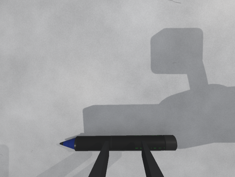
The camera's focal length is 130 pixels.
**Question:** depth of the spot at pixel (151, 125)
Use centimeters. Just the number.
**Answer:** 12.2

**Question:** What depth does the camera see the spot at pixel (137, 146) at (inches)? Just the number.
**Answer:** 4.4

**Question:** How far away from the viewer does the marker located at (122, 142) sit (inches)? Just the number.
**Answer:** 4.4

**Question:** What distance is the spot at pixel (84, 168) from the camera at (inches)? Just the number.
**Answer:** 5.2

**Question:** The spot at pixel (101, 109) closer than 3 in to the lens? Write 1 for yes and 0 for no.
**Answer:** 0

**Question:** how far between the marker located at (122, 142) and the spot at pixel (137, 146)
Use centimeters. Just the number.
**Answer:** 1.3

